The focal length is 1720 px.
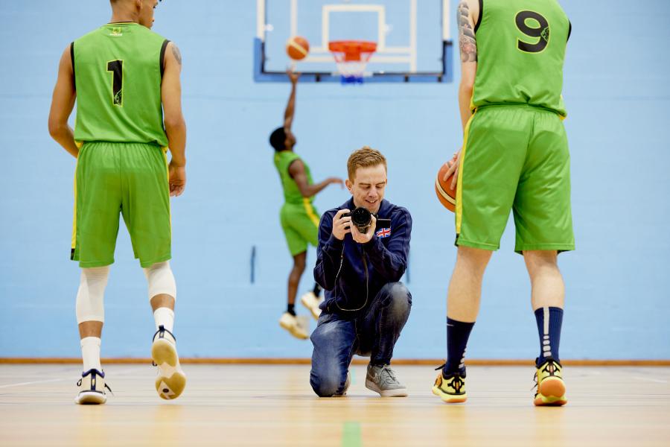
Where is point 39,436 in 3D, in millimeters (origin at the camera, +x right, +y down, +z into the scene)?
(-673, 483, 3920)

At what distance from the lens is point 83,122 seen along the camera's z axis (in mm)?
6250

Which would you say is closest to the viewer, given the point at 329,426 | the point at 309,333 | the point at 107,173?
the point at 329,426

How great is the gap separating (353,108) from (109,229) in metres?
9.69

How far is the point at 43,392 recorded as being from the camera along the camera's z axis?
742cm

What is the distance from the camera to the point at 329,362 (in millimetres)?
6621

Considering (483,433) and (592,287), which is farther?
(592,287)

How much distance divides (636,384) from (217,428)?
5501 mm

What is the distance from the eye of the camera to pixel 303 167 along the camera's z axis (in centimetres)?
1470

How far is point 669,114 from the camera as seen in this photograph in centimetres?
1569

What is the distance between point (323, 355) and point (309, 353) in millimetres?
8702

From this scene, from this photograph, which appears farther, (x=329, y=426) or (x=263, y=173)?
(x=263, y=173)

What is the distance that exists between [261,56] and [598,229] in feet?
11.2

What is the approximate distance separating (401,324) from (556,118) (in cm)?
114

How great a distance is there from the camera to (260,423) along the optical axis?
4.54 m

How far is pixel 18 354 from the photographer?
50.6 feet

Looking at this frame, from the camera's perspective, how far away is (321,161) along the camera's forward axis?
1567 centimetres

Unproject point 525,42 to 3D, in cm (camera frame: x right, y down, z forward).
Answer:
(66, -63, 597)

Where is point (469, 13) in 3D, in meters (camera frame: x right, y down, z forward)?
(0.47, -0.74, 6.05)

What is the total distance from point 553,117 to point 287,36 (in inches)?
382

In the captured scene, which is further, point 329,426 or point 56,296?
point 56,296

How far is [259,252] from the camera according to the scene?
1552 cm

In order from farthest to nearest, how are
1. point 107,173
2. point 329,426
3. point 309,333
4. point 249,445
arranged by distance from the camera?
1. point 309,333
2. point 107,173
3. point 329,426
4. point 249,445
